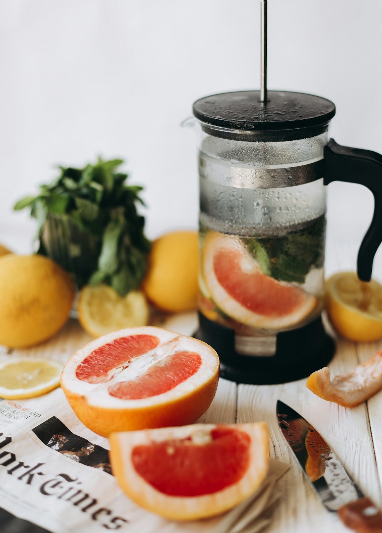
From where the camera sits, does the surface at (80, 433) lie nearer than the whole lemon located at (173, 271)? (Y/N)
Y.
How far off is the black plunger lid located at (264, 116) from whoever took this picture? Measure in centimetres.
58.9 centimetres.
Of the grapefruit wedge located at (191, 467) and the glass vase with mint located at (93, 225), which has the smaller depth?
The grapefruit wedge.
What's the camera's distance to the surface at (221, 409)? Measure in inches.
24.7 inches.
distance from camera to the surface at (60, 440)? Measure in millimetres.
593 millimetres.
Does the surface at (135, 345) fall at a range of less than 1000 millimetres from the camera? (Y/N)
Y.
